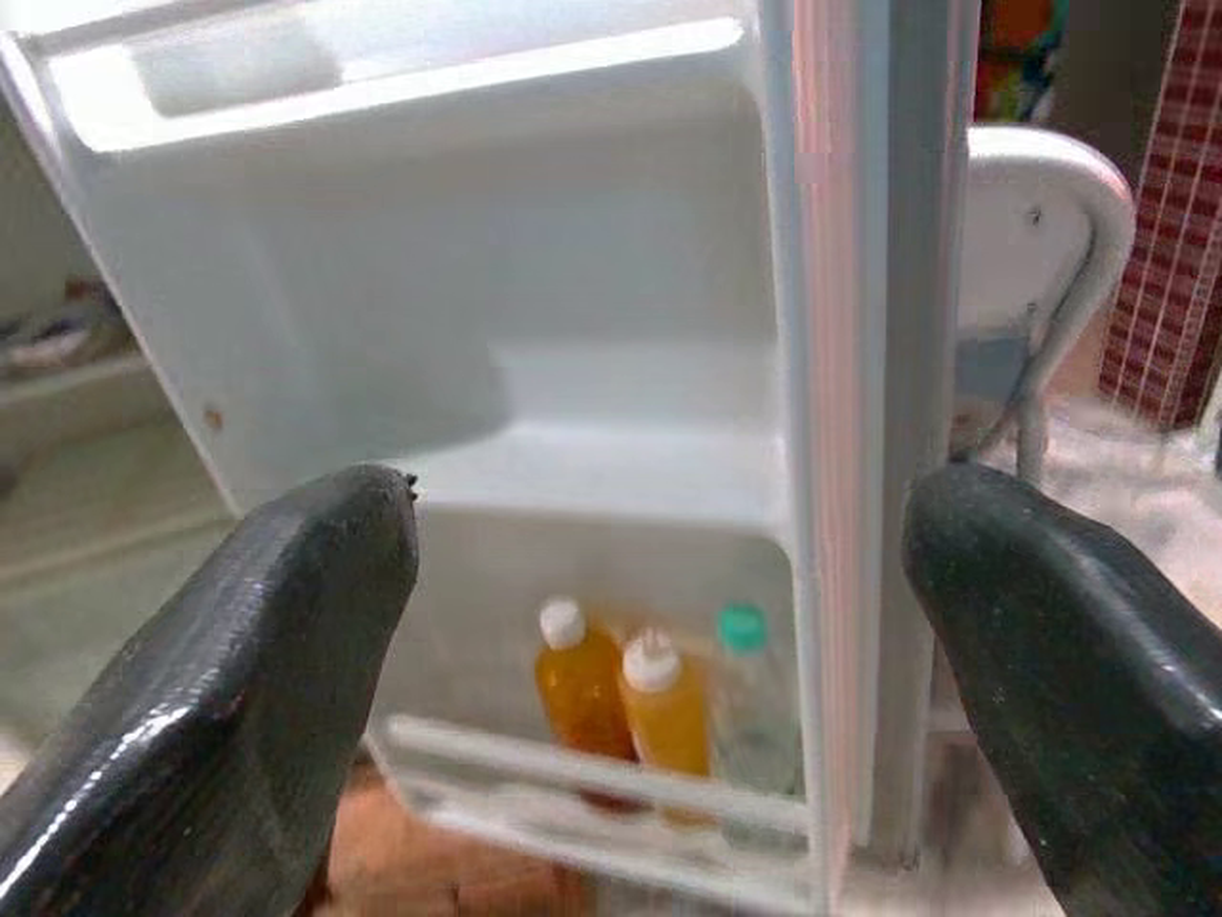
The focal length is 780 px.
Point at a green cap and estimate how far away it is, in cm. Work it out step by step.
Location: (739, 621)
Edges: (718, 628), (766, 628)
Apparent size = 766 - 718 = 48 px
Physical size ~ 3.0 cm
Distance = focal length * physical size / apparent size = 780 * 3.0 / 48 = 48.8 cm
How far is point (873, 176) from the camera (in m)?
0.319
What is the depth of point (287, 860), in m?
0.068
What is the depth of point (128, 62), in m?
0.364
